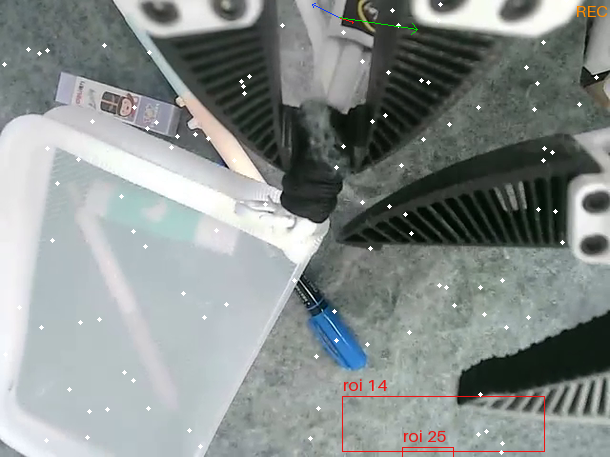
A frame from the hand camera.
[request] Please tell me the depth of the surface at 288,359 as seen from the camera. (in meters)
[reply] ~0.258 meters
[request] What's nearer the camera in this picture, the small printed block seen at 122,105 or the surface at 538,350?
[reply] the surface at 538,350
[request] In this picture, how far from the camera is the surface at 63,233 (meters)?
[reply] ~0.243 meters
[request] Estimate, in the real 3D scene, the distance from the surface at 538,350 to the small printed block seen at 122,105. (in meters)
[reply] ~0.220 meters
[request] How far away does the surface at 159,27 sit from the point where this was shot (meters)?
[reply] ~0.076 meters
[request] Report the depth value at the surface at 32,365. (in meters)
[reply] ~0.260 meters
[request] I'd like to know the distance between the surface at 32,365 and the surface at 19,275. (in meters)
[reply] ~0.057 meters
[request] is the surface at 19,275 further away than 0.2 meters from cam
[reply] yes
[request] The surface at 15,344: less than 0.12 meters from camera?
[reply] no
